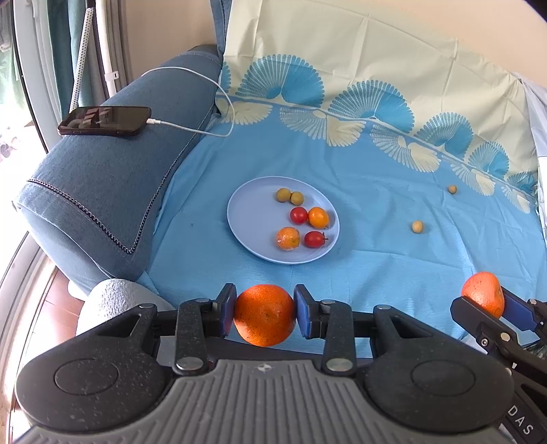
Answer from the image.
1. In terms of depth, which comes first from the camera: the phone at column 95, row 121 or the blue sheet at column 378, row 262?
the phone
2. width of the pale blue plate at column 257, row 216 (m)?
0.199 metres
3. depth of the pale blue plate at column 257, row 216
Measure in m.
0.451 metres
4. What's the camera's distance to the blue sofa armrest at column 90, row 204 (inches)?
10.3 inches
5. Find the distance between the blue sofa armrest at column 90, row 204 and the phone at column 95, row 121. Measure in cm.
16.5 centimetres
